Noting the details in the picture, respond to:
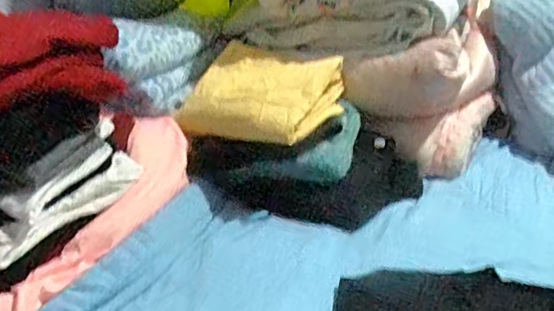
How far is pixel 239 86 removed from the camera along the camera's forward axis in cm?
87.0

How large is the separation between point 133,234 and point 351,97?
402 mm

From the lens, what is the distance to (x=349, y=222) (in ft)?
2.578

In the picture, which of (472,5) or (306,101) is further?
(472,5)

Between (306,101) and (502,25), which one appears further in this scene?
(502,25)

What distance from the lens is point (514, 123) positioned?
0.974 m

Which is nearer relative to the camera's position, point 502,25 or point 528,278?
point 528,278

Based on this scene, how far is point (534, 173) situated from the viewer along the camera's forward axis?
866 millimetres

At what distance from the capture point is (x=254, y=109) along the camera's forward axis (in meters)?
0.808

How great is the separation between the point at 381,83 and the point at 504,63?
0.298 meters

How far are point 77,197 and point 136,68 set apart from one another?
0.262 metres

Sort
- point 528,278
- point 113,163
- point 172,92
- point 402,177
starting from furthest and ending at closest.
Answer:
1. point 172,92
2. point 402,177
3. point 113,163
4. point 528,278

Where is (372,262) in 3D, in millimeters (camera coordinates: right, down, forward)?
(121, 137, 697)

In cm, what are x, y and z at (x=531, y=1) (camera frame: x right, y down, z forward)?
(43.6, -26.5, 94.1)

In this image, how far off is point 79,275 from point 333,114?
0.426 metres

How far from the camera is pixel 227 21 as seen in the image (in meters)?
1.087

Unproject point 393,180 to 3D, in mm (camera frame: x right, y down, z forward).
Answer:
(179, 39, 844)

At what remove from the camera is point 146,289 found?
26.96 inches

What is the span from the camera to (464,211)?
79.3 cm

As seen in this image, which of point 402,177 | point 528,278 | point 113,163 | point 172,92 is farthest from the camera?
point 172,92

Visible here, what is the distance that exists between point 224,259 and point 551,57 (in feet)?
2.098

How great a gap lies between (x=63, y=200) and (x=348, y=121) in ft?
1.409

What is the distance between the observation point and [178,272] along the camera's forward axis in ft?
2.334
